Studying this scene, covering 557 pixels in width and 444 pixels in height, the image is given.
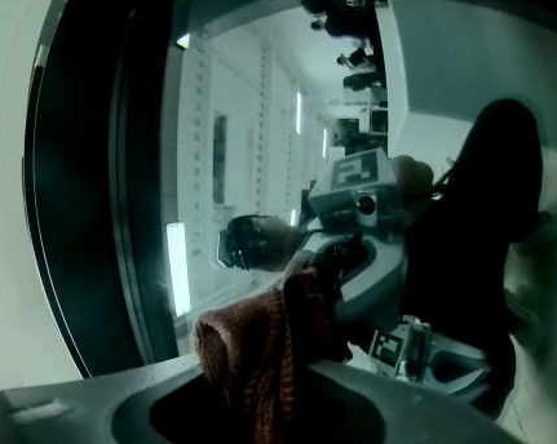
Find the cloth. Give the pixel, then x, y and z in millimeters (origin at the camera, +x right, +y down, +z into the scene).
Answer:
(256, 355), at (-9, 59, 74)

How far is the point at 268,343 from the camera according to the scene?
0.253ft

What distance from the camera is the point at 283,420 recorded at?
0.06m

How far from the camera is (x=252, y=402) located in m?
0.06

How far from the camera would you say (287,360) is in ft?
0.25

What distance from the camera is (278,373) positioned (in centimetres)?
7.4

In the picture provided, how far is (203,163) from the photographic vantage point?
9.008 feet

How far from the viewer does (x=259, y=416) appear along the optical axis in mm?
61

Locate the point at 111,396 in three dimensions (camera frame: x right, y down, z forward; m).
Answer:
(-0.051, 0.053, 0.032)

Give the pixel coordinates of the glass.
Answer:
(250, 118)

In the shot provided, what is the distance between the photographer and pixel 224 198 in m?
3.02
